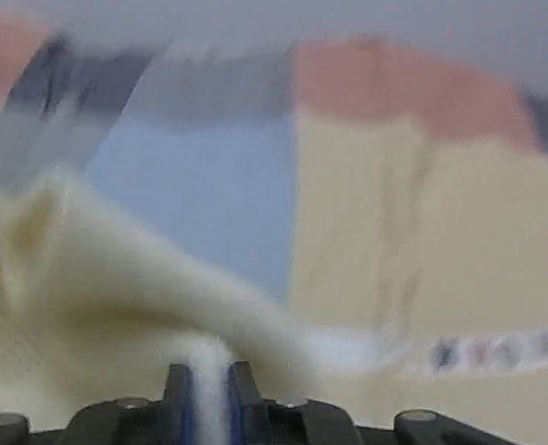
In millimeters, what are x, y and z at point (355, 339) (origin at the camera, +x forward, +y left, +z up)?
(285, -41, -57)

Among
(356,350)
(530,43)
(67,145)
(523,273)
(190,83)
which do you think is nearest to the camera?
(356,350)

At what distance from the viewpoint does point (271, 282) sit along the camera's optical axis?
12.55 inches

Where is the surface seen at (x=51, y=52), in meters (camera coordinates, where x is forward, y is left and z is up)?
(0.629, 0.254, 0.200)

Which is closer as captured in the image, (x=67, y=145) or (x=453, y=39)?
(x=67, y=145)

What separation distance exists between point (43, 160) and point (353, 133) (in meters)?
0.25

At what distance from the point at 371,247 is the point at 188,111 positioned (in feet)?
0.79

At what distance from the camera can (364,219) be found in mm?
369

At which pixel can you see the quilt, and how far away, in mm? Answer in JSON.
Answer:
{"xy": [432, 222], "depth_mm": 375}

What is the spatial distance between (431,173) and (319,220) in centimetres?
10.6

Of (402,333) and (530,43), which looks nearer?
(402,333)

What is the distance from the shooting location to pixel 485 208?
390 mm

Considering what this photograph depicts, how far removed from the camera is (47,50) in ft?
2.06

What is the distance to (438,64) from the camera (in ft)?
1.81

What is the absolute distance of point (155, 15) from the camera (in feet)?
5.00

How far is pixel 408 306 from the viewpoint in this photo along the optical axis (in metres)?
0.31

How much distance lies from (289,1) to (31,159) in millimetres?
1194

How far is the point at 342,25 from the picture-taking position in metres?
1.51
